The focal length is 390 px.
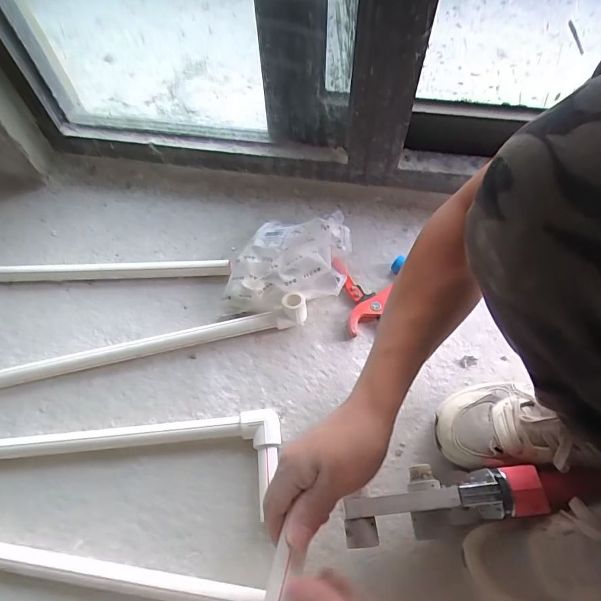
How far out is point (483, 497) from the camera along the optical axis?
415 mm

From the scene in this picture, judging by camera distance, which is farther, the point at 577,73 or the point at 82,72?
the point at 82,72

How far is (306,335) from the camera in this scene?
617 mm

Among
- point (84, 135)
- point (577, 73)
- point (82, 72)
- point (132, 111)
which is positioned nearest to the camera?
point (577, 73)

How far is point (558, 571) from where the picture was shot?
1.323 ft

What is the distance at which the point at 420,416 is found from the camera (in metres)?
0.56

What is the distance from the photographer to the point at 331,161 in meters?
0.69

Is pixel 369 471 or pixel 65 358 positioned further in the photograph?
pixel 65 358

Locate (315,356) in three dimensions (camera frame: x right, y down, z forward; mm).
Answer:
(22, 86, 598)

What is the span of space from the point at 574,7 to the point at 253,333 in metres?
0.61

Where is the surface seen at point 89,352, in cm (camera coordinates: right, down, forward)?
(-32.0, 8.0, 59.1)

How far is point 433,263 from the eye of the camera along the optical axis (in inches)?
14.52

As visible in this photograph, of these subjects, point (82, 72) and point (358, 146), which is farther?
point (82, 72)

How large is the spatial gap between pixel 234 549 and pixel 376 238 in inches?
21.24

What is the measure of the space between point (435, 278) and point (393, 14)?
35.7cm

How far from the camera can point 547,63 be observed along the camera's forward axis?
57.9cm

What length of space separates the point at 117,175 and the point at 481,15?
0.69 meters

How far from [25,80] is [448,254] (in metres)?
0.77

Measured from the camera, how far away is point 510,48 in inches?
22.49

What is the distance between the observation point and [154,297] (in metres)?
0.67

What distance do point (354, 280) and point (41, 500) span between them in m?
0.55

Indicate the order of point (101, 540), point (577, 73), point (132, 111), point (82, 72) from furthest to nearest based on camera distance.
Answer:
point (82, 72) → point (132, 111) → point (577, 73) → point (101, 540)

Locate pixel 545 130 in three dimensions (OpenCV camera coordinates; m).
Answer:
(0.117, -0.081, 0.189)
